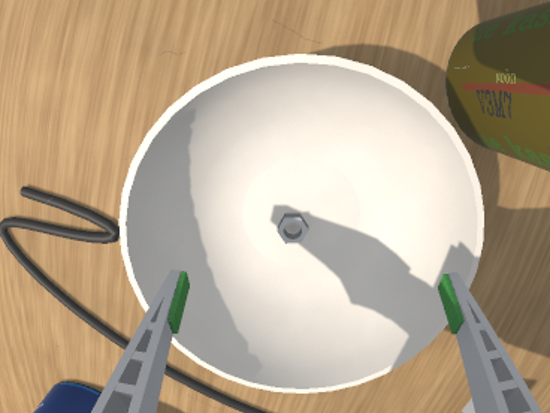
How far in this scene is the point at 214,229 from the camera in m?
0.186

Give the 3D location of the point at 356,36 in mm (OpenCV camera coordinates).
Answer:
(37, -77, 162)

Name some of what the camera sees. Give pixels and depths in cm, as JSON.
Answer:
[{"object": "bowl", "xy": [351, 198], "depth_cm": 18.1}, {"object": "nut", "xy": [292, 237], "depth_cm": 18.4}]

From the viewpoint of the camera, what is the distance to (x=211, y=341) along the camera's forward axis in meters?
0.172

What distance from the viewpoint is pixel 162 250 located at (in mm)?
168

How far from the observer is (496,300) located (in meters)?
0.200

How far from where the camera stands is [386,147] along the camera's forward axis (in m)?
0.163

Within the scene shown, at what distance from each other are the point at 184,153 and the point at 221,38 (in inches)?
2.26

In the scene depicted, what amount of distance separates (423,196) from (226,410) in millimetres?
187

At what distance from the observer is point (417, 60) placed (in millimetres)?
163

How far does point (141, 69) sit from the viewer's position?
0.172 meters

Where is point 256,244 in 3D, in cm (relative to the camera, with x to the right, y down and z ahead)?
(-0.9, 1.9, 19.1)

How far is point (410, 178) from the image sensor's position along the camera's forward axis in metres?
0.164
